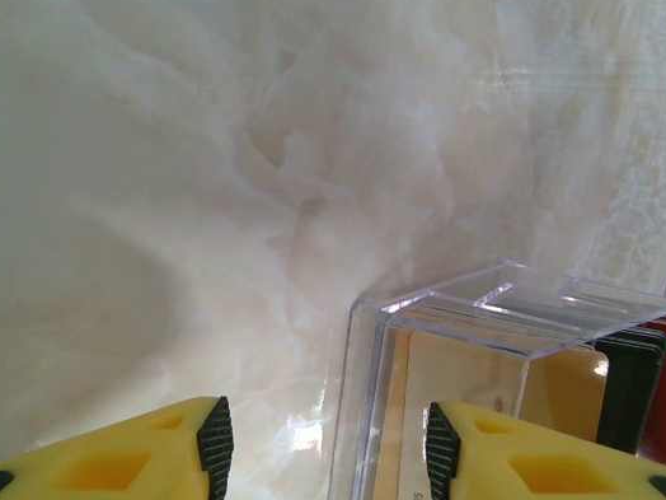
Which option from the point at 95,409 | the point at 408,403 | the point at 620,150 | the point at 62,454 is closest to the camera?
the point at 62,454

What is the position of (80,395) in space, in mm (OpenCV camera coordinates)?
(-48, 27, 94)

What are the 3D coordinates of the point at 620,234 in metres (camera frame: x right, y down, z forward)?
(0.193, -0.010, 0.336)

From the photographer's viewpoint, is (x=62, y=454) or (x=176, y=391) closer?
(x=62, y=454)

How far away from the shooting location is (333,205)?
0.130 metres

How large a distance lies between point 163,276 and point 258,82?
4.5 cm

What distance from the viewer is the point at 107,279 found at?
92 millimetres

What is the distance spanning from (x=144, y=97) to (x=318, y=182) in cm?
4.8

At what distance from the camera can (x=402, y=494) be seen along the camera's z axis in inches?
6.19

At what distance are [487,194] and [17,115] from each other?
15.4 centimetres

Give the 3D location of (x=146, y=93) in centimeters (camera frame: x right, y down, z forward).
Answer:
(-3.3, -2.8, 8.8)

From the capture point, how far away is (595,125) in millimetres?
250

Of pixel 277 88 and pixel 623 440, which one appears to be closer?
pixel 277 88

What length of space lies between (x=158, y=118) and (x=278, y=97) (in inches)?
1.13

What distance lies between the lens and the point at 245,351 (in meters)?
0.121

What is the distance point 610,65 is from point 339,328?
20.3cm

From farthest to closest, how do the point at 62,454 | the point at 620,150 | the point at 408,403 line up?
the point at 620,150 → the point at 408,403 → the point at 62,454

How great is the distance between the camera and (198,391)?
0.374 ft

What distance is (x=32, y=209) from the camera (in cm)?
8.0

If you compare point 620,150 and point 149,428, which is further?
point 620,150

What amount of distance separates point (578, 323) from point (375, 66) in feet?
0.352

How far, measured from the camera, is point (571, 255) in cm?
27.3

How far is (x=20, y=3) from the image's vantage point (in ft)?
0.233
